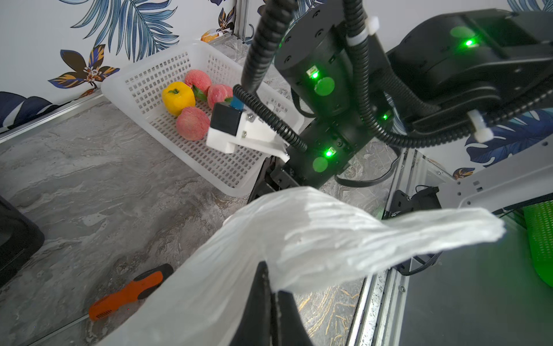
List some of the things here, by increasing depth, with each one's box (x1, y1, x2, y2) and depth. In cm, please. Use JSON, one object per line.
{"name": "black plastic object", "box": [274, 0, 353, 117], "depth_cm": 12.9}
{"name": "black plastic object", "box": [210, 102, 242, 136], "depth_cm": 18.9}
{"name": "orange black screwdriver", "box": [28, 264, 174, 346], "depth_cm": 29.7}
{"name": "black plastic object", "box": [133, 263, 174, 300], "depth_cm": 31.1}
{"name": "white plastic basket", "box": [101, 41, 303, 197], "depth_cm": 40.9}
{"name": "pink peach", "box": [176, 107, 210, 141], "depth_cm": 42.0}
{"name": "yellow bell pepper", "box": [162, 82, 196, 116], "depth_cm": 43.5}
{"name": "pink peach", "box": [207, 84, 233, 109], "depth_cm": 46.8}
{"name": "pink peach", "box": [184, 69, 212, 101], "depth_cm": 47.9}

